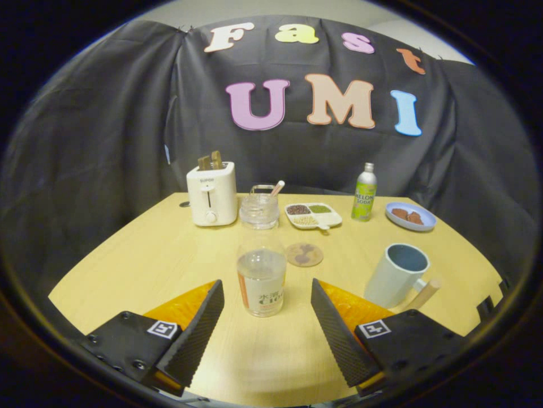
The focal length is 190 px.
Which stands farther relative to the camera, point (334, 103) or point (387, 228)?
point (334, 103)

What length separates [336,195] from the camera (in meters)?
0.757

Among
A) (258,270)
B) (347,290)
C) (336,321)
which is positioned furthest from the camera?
(347,290)

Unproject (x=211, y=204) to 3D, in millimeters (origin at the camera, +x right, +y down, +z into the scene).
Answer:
(-155, 2, 464)

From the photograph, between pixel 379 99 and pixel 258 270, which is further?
pixel 379 99

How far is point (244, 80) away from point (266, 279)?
97.5 cm

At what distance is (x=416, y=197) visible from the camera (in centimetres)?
82.2

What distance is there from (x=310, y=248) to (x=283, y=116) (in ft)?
2.314

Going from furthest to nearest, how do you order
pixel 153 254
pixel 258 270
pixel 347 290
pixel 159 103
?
pixel 159 103
pixel 153 254
pixel 347 290
pixel 258 270

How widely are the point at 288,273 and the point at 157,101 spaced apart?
100.6cm

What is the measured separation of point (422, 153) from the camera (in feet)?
2.433

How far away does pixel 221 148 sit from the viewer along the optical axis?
0.868 metres

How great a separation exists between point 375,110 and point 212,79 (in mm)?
857

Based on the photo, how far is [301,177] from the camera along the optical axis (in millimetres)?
894

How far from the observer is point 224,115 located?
80.1 cm

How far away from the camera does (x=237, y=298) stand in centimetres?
25.3

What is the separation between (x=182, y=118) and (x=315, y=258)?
0.941 metres

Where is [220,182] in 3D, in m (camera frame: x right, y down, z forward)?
(-0.126, -0.063, 0.446)

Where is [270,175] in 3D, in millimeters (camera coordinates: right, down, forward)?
(-5, -159, 908)

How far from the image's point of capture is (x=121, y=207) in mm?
597

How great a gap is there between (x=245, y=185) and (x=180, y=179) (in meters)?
0.357

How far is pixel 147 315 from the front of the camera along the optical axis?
0.224 feet

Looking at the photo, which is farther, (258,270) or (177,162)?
(177,162)
